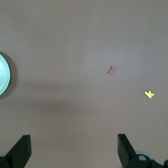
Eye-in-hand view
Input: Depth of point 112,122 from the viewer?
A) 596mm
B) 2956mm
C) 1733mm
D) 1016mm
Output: A
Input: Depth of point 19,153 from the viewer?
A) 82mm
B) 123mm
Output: B
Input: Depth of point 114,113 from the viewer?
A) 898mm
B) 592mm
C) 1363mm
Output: B
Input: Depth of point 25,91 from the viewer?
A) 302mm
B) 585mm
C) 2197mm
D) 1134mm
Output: B
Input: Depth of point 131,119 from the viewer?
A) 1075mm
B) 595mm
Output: B
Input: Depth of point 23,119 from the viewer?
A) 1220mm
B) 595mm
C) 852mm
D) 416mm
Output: B
